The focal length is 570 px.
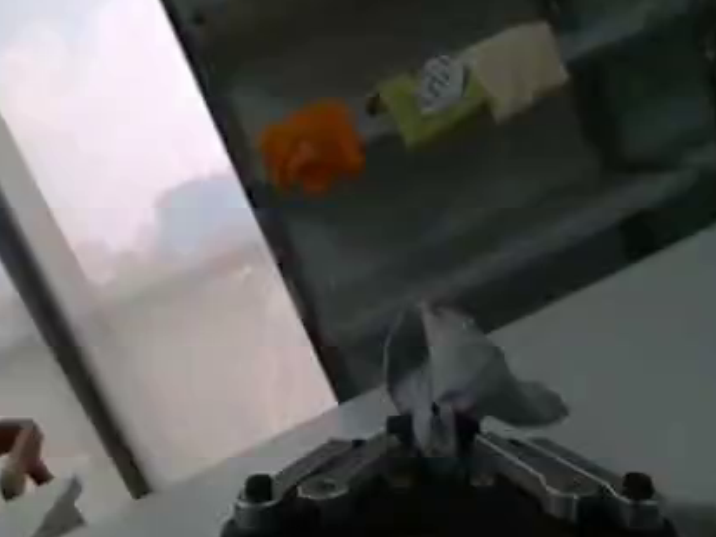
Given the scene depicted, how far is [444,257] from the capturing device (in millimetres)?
1354

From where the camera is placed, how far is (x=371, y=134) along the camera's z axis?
3.734ft

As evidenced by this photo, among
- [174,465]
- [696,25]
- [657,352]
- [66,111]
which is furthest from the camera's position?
[174,465]

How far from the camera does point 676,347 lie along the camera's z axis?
0.46m

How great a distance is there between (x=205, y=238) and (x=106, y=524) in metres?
1.15

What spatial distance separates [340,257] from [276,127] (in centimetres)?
49.7

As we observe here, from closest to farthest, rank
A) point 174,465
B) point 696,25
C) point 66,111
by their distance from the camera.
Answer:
point 696,25 → point 66,111 → point 174,465

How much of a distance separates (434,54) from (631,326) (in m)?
1.18

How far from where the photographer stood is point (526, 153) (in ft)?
5.10

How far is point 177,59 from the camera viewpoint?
1.58 metres

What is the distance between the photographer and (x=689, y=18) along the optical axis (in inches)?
43.43

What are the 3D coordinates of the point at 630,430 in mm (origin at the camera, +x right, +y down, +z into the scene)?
(189, 112, 381)

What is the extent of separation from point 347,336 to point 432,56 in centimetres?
82.3

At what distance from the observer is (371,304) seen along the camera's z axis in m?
1.24

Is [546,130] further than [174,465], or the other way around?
[174,465]

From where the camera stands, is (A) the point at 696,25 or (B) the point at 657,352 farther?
(A) the point at 696,25

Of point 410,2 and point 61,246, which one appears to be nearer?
point 410,2

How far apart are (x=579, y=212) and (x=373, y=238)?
530 millimetres

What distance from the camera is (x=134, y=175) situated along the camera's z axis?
5.351 ft

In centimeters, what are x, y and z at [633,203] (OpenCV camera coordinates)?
(59.5, -14.0, 119.7)

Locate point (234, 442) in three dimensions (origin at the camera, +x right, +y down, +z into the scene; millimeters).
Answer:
(-374, 535, 1765)

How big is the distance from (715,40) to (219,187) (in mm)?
1248

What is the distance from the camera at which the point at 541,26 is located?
1.15m
